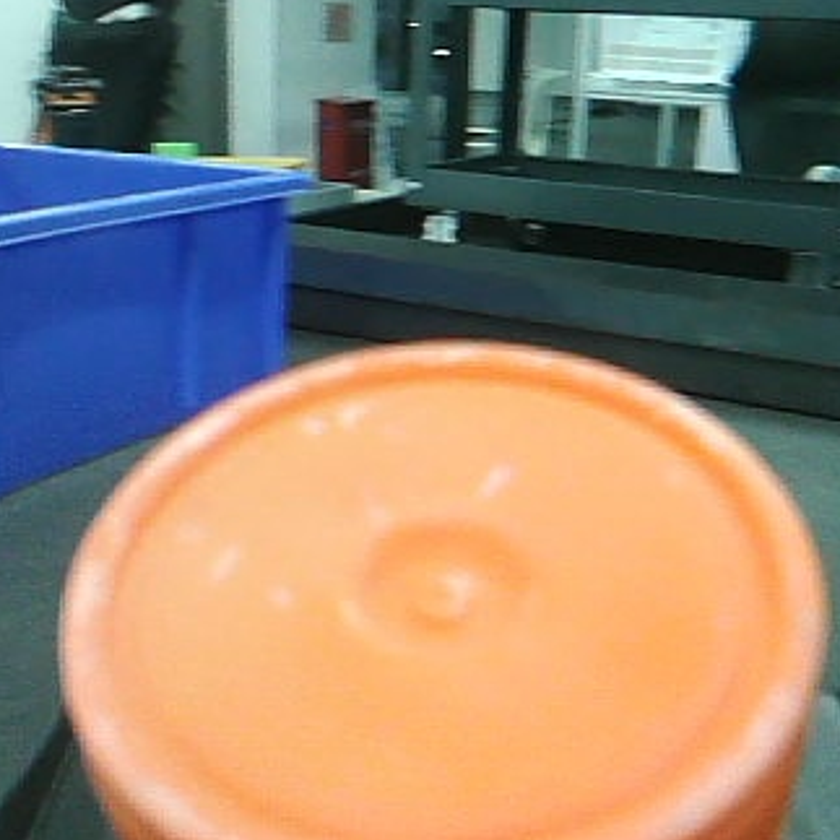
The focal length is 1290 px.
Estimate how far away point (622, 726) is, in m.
0.07
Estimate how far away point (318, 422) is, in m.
0.09
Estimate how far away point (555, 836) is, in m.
0.07
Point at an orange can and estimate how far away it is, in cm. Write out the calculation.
Position in the image: (443, 633)
Edges: (74, 721), (807, 721)
Size in the image = 807 - 74 = 733 px
Actual size ~ 4.1 cm
Distance from the camera = focal length * actual size / size in the image = 1290 * 4.1 / 733 = 7.2 cm
